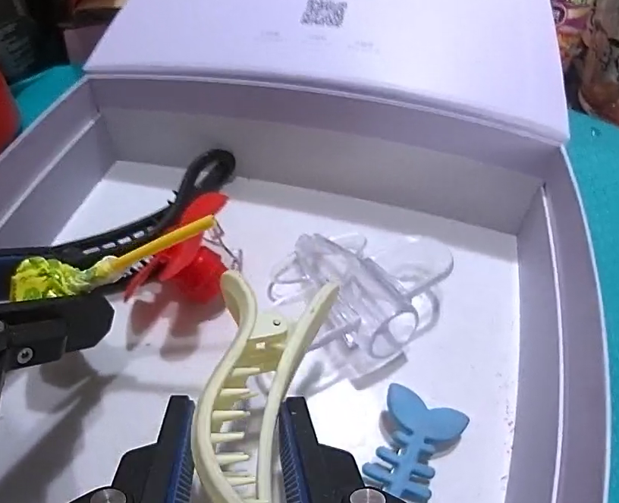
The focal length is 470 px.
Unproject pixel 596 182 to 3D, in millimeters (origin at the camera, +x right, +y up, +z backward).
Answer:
(162, 41, -225)

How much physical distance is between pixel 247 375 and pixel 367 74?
0.414 ft

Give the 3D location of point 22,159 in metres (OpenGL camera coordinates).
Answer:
(-0.120, 0.042, -0.169)

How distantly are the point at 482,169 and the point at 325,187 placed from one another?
72 millimetres

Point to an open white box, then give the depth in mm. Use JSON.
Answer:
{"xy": [544, 255], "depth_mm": 165}

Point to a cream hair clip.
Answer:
[241,422]

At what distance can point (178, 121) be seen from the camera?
208mm

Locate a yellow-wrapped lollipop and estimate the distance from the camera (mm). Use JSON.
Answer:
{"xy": [38, 278], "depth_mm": 126}

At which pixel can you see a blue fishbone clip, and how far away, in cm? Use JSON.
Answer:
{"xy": [414, 445], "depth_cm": 13.4}

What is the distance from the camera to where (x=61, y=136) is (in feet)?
0.625

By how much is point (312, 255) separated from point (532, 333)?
0.093 m

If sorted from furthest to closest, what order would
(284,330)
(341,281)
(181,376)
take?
(341,281) > (181,376) > (284,330)

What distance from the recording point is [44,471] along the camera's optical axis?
5.07 inches

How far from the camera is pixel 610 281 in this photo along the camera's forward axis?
0.188 meters

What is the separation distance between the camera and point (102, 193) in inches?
8.61

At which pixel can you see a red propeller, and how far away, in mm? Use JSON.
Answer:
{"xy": [191, 269], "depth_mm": 161}

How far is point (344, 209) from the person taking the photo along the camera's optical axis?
0.690ft

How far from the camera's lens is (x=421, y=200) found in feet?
0.676

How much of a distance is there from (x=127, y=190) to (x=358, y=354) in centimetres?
14.0

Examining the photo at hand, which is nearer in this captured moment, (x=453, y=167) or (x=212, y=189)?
(x=453, y=167)

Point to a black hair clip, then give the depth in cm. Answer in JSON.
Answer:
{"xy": [164, 214], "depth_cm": 18.4}

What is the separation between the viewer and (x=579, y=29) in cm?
29.1

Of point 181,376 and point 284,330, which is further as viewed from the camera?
point 181,376
